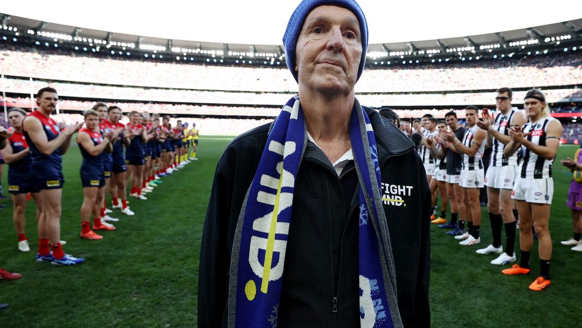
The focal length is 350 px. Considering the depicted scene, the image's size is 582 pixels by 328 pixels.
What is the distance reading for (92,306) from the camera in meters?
4.00

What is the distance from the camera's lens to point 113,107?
8.81 metres

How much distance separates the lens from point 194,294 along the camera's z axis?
4.37m

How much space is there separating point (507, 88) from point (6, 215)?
10912 millimetres

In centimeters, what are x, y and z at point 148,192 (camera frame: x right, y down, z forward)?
(-475, 96, 1162)

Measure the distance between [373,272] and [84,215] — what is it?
6.70 metres

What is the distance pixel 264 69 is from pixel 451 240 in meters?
57.3

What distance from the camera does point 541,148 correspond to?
455cm

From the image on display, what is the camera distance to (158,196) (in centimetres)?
1092

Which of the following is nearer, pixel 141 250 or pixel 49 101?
pixel 49 101

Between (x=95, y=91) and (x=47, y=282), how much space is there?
53.8 m

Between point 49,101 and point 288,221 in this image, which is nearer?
point 288,221

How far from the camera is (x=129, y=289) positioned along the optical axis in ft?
14.6

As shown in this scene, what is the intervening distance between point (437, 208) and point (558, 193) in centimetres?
537

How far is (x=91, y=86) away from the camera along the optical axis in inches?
2003

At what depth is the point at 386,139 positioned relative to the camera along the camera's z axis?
1.55m

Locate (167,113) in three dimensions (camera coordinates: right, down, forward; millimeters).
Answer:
(-19008, -7771, 53770)

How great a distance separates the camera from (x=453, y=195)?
7.89 meters

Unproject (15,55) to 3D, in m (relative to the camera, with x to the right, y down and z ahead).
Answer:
(-36.28, -14.21, 46.19)

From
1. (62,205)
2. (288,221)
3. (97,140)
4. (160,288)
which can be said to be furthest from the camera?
(62,205)

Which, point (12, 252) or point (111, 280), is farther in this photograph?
point (12, 252)

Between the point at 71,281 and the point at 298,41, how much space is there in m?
4.86

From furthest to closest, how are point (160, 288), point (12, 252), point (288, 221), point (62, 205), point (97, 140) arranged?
point (62, 205) → point (97, 140) → point (12, 252) → point (160, 288) → point (288, 221)
